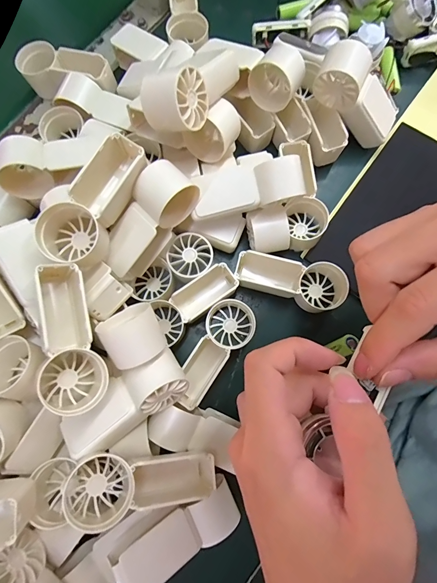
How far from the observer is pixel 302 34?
319 millimetres

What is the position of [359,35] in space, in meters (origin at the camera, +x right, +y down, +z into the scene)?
(0.134, -0.243, 0.303)

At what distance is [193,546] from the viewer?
22.3 cm

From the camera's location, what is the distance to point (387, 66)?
31.7 cm

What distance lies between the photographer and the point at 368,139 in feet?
0.998

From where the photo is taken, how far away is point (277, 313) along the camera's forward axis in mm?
299

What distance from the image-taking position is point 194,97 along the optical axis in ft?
0.734

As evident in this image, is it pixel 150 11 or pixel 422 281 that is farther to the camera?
pixel 150 11

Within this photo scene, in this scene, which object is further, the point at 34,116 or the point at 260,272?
the point at 34,116

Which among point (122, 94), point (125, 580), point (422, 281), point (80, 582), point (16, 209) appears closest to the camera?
point (422, 281)

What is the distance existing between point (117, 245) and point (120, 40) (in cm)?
21.9

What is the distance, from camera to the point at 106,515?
20.8cm

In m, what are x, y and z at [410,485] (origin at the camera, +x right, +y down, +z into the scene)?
(0.182, 0.183, 0.301)

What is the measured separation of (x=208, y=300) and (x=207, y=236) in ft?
0.193

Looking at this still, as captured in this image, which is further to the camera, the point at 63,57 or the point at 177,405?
the point at 63,57

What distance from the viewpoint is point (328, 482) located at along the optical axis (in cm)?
13.8

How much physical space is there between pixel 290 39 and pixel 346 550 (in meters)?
0.388

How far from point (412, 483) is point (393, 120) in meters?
0.343

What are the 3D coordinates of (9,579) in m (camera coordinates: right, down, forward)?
(-0.127, 0.175, 0.193)

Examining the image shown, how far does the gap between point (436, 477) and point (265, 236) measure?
0.879 feet

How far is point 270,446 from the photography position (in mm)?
135

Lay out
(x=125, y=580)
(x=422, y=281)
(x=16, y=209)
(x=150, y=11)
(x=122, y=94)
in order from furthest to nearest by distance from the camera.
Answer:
(x=150, y=11) → (x=122, y=94) → (x=16, y=209) → (x=125, y=580) → (x=422, y=281)

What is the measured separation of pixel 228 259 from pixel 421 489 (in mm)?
277
